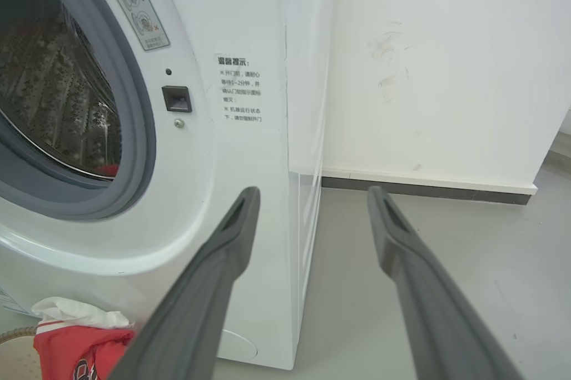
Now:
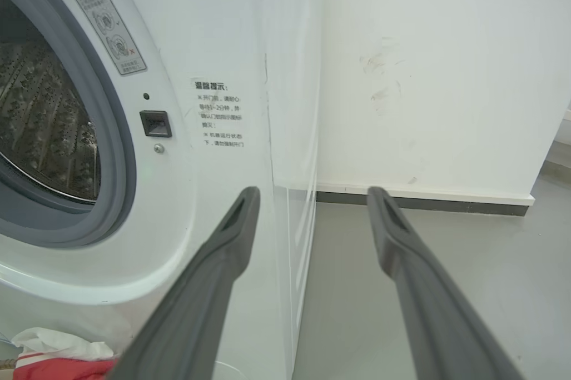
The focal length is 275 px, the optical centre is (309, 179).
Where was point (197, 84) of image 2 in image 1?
[220, 60]
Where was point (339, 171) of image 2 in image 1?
[344, 157]
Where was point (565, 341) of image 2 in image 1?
[560, 324]
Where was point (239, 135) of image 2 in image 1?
[258, 110]
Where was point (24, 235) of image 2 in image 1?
[43, 208]
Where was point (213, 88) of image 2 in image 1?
[235, 64]
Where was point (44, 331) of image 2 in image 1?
[62, 300]
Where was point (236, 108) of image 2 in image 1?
[256, 83]
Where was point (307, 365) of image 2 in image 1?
[311, 340]
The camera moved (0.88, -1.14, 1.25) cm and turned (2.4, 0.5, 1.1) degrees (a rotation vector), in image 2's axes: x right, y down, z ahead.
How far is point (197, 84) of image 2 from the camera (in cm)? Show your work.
In image 1: (220, 60)
Lens distortion: small
Without the rotation = (220, 60) rotated by (-2.4, -0.5, -1.1) degrees = (217, 75)
Shift in x = 217 - 197 = 20 px
Pixels from centre = 217 - 309 = -92 px
Depth = (focal length * move right - pixels from centre * move ahead) / shift = (275 * 0.88 - (-92) * 1.25) / 20 = (242 - (-115)) / 20 = 357 / 20 = 17.9 cm
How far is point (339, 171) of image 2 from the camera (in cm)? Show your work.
In image 1: (344, 157)
Lens distortion: small
Without the rotation = (344, 157) rotated by (-2.4, -0.5, -1.1) degrees = (341, 168)
Shift in y = 168 - 171 = -3 px, too small to triangulate
Depth by eye ≈ 89.1 cm
